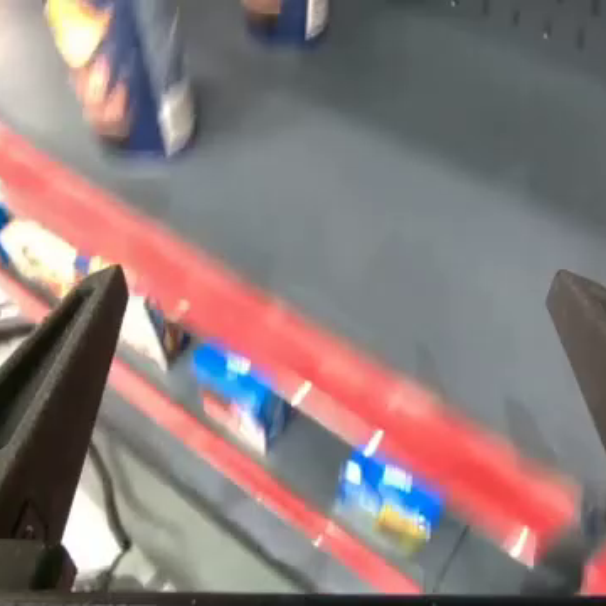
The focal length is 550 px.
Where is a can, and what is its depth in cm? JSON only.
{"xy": [115, 34], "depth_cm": 27.3}
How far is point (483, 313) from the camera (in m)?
0.29
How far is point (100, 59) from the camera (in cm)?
28.6
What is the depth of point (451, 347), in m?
0.28
